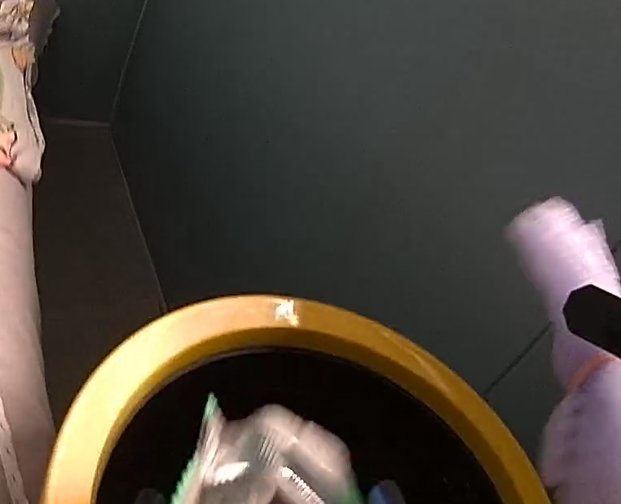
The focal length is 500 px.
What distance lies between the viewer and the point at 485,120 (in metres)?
0.43

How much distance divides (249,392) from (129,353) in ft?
0.30

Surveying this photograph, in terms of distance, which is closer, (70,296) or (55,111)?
(70,296)

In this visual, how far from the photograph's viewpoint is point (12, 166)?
0.43m

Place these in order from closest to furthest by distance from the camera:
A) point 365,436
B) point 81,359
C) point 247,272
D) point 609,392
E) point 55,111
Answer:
point 609,392 < point 365,436 < point 247,272 < point 81,359 < point 55,111

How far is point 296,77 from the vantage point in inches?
26.90

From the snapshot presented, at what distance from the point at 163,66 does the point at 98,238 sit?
468mm

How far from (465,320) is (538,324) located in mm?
74

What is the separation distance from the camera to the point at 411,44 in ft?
1.66

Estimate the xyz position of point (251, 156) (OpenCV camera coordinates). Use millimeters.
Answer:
(-89, -151, 772)

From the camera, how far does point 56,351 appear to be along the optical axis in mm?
823

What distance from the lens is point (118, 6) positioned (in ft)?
4.49

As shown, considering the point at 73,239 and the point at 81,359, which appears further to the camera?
the point at 73,239

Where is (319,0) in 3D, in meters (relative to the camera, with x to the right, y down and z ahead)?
(0.019, -0.363, 0.651)

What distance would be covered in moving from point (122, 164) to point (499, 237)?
4.075 feet

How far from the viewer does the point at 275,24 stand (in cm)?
74.3

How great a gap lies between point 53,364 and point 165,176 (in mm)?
487

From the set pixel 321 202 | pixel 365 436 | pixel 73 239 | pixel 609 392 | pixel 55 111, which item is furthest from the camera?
pixel 55 111

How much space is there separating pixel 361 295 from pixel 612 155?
30.7 centimetres

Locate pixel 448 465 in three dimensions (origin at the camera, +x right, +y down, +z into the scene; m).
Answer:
(0.091, 0.131, 0.289)

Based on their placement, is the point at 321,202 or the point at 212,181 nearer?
the point at 321,202

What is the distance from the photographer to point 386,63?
536 millimetres

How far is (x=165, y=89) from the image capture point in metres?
1.14
